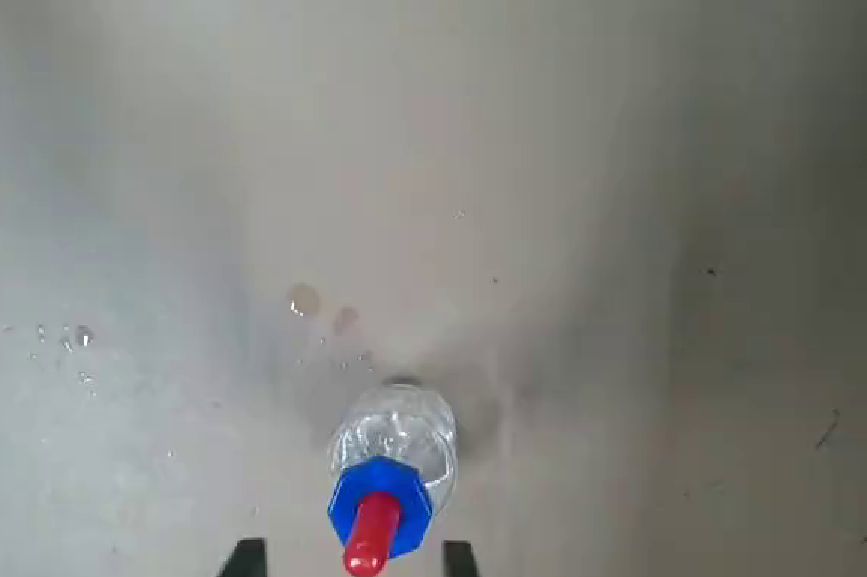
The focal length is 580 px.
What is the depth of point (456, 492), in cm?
30.6
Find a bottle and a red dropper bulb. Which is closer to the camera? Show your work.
Bottle: pixel (395, 441), depth ~ 23.6 cm
Red dropper bulb: pixel (378, 510), depth ~ 19.4 cm
Comparison: 19.4 < 23.6
Closer: red dropper bulb
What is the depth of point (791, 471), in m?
0.287
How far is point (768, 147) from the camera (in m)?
0.267
